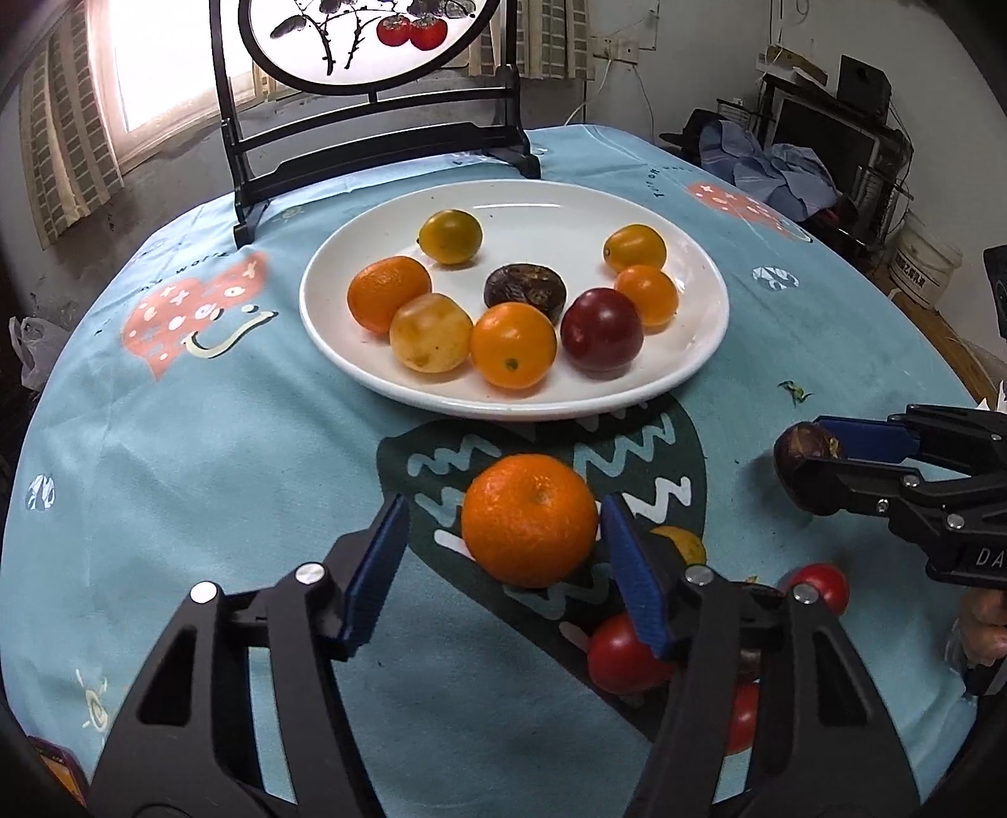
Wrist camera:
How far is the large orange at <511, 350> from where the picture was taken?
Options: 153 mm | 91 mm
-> 153 mm
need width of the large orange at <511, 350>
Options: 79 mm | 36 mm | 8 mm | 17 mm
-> 36 mm
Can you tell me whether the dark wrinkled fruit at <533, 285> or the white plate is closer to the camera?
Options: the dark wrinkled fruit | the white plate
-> the dark wrinkled fruit
